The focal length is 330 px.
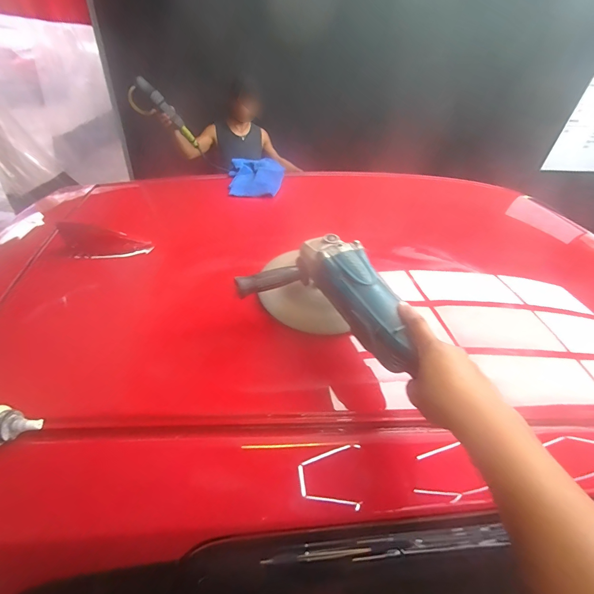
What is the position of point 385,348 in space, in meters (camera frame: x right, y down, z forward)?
(0.119, 0.069, 0.437)

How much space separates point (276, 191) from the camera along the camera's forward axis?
980 mm

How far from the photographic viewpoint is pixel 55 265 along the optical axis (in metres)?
0.686

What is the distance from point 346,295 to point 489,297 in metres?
2.132

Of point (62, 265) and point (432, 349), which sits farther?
point (62, 265)

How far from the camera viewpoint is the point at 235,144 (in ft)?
7.117

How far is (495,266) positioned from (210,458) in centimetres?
255.8

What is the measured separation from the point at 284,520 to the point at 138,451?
0.726ft

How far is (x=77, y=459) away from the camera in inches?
17.88

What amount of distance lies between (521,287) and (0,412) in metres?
2.784

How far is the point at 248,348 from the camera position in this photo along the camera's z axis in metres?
0.573

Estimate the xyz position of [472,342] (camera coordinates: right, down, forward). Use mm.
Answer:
(914, 238, 1692)

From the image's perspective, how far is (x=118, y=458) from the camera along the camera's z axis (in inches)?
17.80

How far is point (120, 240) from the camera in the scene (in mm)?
724

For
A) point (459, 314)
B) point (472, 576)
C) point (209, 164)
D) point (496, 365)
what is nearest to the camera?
point (472, 576)

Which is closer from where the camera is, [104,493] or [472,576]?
[104,493]

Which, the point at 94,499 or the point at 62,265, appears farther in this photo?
the point at 62,265

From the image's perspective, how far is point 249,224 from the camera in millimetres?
838

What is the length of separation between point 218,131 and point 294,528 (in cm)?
218.7

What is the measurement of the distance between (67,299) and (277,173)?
0.680 meters

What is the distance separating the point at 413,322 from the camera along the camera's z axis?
1.341 ft

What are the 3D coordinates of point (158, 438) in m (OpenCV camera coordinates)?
(-0.197, 0.202, 0.464)

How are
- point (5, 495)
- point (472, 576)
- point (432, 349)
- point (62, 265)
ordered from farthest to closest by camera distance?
point (472, 576), point (62, 265), point (5, 495), point (432, 349)
